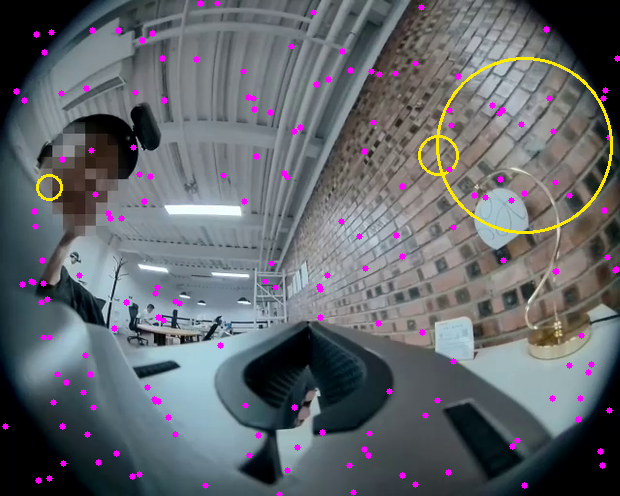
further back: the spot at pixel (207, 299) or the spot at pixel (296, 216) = the spot at pixel (207, 299)
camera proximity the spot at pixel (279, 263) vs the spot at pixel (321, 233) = the spot at pixel (321, 233)
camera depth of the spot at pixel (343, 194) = 1.06 m
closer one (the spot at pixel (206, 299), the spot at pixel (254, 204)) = the spot at pixel (254, 204)
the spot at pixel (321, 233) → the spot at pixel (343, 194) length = 0.48 m
